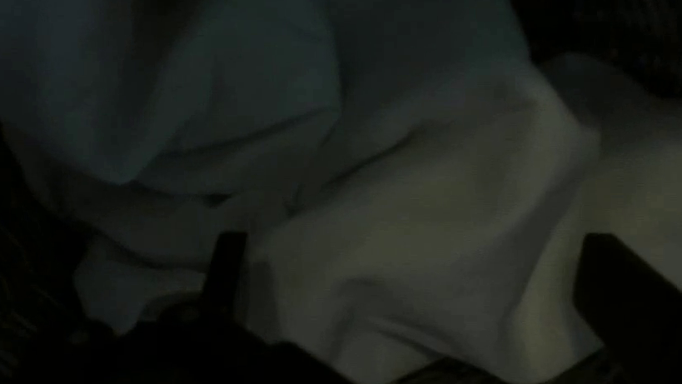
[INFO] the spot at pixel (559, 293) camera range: 0.172 m.
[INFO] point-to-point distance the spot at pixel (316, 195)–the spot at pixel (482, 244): 0.049 m.
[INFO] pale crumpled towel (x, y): (423, 181)
